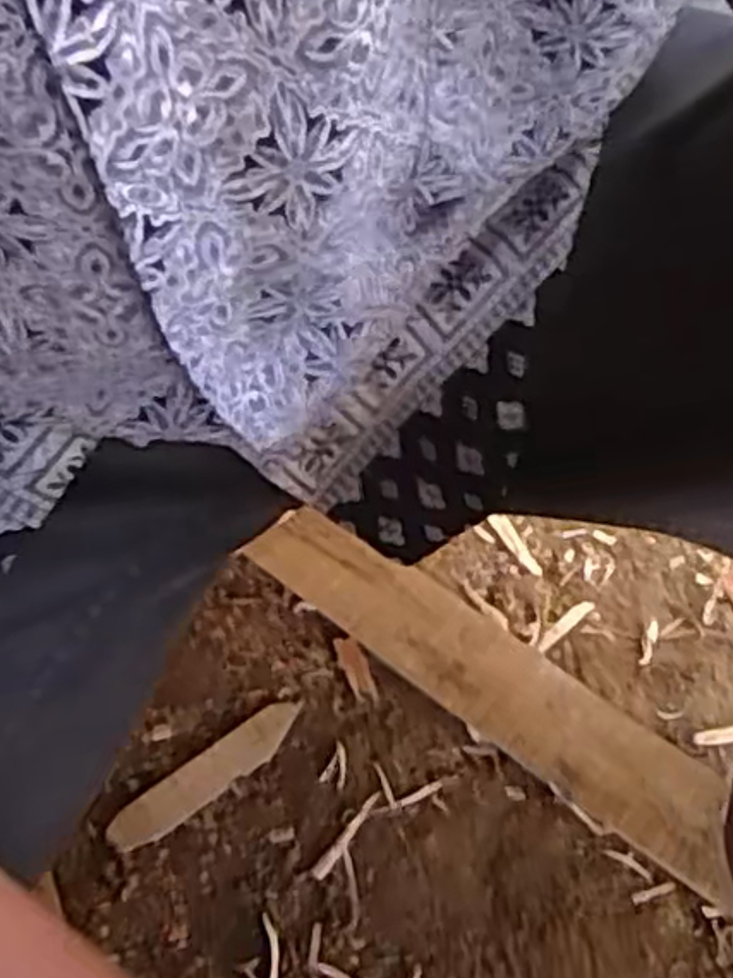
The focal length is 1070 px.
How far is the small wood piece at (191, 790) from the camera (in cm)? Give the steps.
Edges: (109, 845), (301, 706)
Actual size: about 11.5 cm
Size in the image = sqrt((301 - 109)^2 + (845 - 706)^2) = 237 px
Distance from the camera = focal length * actual size / size in the image = 1070 * 11.5 / 237 = 51.9 cm
